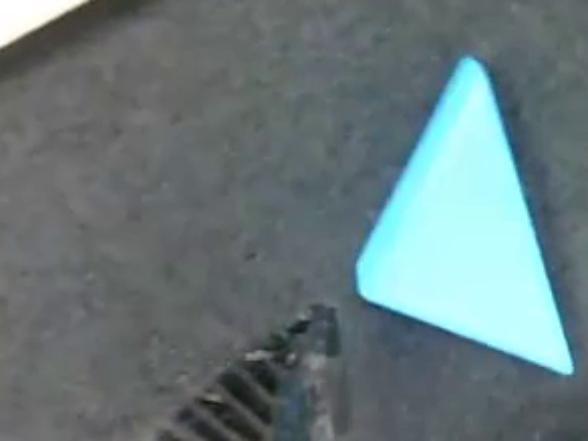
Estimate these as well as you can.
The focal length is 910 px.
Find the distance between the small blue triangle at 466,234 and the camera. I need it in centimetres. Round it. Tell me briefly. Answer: The small blue triangle at 466,234 is at a depth of 12 cm.
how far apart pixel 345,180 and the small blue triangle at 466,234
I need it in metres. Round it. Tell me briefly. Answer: The distance of pixel 345,180 from the small blue triangle at 466,234 is about 0.02 m.
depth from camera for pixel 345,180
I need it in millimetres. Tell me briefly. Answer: Looking through the camera, pixel 345,180 is about 129 mm away.
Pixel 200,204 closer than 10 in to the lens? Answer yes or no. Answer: Yes
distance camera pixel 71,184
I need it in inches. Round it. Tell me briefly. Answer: Looking through the camera, pixel 71,184 is about 5 in away.
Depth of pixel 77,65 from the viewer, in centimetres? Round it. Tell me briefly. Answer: Looking through the camera, pixel 77,65 is about 12 cm away.
